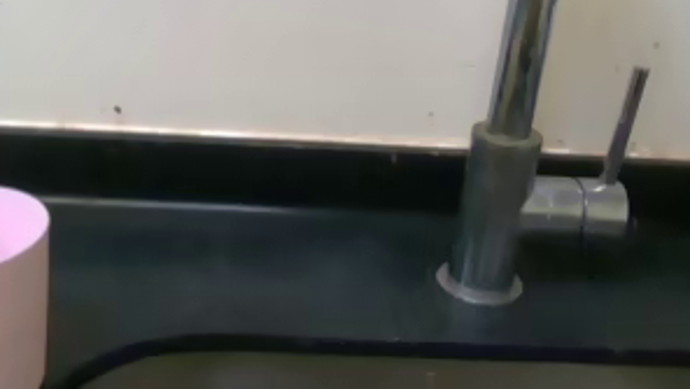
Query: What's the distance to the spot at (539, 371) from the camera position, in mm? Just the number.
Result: 409
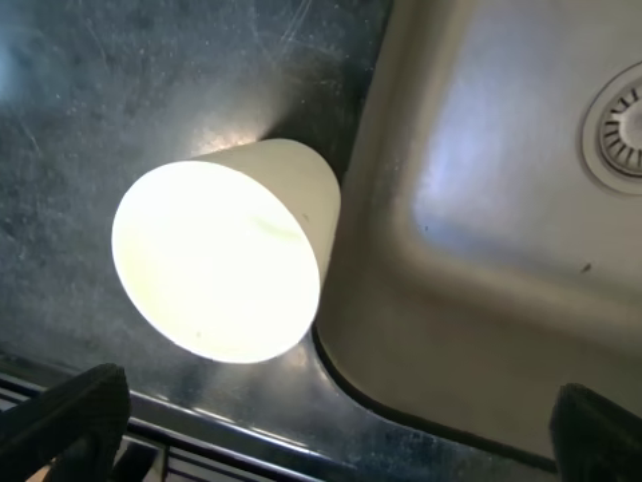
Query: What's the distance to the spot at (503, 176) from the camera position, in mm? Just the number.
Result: 412
